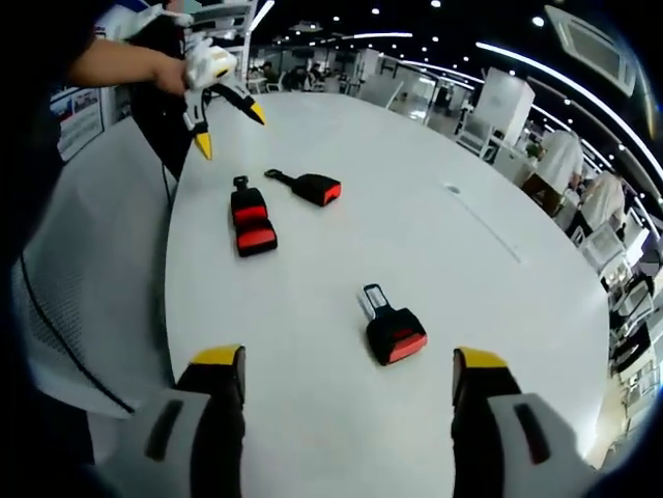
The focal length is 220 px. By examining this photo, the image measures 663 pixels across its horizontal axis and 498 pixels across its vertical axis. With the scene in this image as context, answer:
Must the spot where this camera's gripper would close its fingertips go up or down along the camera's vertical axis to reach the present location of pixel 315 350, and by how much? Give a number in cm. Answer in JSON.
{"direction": "down", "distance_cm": 2.9}

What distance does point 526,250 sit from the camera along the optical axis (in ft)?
1.226

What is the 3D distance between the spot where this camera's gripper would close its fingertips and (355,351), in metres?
0.080

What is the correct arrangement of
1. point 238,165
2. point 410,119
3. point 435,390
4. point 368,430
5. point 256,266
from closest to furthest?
point 368,430 < point 435,390 < point 256,266 < point 238,165 < point 410,119

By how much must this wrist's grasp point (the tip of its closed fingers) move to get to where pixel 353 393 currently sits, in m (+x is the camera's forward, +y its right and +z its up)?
(0.042, 0.009, -0.064)

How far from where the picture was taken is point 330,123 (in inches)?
28.66

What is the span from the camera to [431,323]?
0.228m

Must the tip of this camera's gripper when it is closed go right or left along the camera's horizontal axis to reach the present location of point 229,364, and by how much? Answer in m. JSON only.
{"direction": "left", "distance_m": 0.048}

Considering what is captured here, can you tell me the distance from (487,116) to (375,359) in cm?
508.0

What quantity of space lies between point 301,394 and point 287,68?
545.3 cm

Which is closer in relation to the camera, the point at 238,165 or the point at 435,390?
the point at 435,390

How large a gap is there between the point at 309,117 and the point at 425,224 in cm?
70.8

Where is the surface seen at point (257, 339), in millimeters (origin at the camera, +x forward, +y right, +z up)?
(189, -78, -83)

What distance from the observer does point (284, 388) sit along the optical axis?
162 mm

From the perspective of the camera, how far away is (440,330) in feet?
0.729

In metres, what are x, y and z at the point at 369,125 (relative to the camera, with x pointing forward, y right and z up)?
(0.802, 0.129, 0.541)

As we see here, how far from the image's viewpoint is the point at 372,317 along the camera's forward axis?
216mm

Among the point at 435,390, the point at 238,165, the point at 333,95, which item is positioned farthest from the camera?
the point at 333,95

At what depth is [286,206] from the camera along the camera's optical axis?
0.332 meters

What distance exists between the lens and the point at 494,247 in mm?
352

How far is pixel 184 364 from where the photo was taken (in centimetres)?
15.3

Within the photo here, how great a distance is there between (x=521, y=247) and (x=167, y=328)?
65.0cm

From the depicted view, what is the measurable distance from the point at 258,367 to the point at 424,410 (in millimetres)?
162

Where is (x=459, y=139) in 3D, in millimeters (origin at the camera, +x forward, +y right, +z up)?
(2405, 1678, 1587)

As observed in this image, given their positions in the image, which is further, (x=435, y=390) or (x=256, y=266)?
(x=256, y=266)

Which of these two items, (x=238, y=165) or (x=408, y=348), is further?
(x=238, y=165)

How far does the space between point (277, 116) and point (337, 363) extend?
901mm
